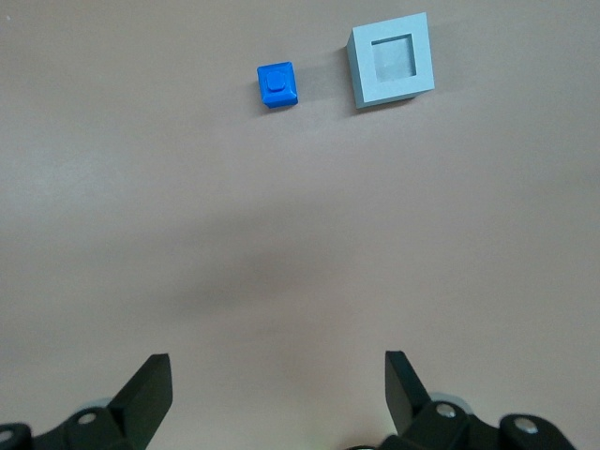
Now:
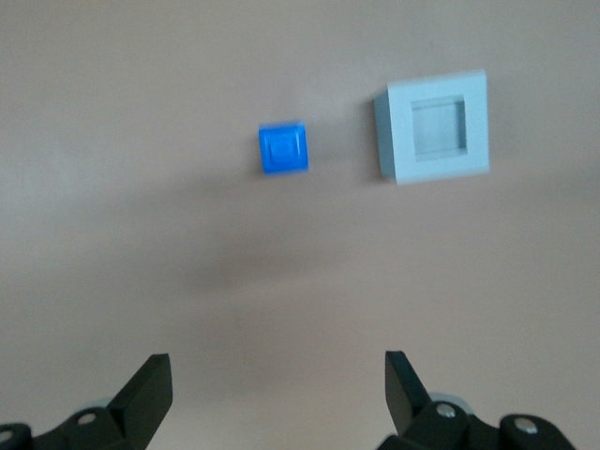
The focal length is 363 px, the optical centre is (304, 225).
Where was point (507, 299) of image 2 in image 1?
[463, 206]
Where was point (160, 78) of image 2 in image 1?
[181, 36]
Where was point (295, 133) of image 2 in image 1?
[285, 68]
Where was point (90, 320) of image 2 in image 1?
[128, 236]
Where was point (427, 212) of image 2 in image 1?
[394, 136]
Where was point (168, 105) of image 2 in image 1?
[187, 58]
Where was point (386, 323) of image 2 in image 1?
[366, 230]
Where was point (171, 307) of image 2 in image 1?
[193, 222]
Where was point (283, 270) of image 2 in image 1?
[282, 188]
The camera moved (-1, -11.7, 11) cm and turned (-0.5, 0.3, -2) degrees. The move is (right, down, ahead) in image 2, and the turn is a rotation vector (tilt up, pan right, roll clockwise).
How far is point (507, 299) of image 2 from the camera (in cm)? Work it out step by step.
In image 1: (463, 206)
Lens distortion: small
Corrected for the turn = (463, 206) rotated by (0.5, -0.3, 2) degrees = (461, 208)
Shift in y = 208 - 299 = -91 px
Pixels from centre = 208 - 225 = -17 px
Depth = (focal length * move down - pixels from centre * move ahead) / shift = (363 * (-11.7) - (-17) * 11) / (-91) = (-4247.1 - (-187)) / (-91) = -4060.1 / (-91) = 44.6 cm
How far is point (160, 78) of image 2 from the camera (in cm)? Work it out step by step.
In image 1: (181, 36)
Lens distortion: small
Corrected for the turn = (181, 36) rotated by (0.5, -0.3, 2) degrees = (185, 27)
Shift in y = 27 - 78 = -51 px
Pixels from centre = 27 - 225 = -198 px
Depth = (focal length * move down - pixels from centre * move ahead) / shift = (363 * (-11.7) - (-198) * 11) / (-51) = (-4247.1 - (-2178)) / (-51) = -2069.1 / (-51) = 40.6 cm
